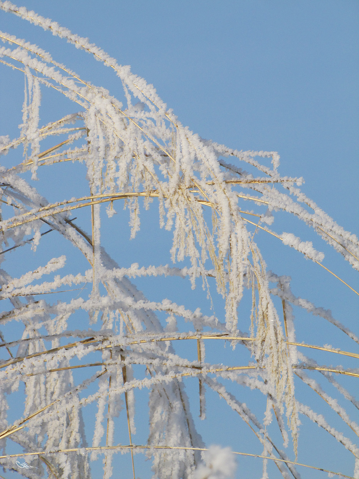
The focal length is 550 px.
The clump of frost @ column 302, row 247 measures 11 millimeters across.
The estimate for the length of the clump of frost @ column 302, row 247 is 43 millimeters.
